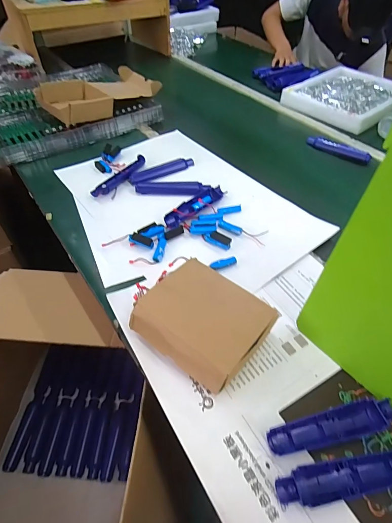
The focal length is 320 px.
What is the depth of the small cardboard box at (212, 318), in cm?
48.4
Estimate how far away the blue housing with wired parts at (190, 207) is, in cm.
69.2
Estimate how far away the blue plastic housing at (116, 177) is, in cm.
76.9
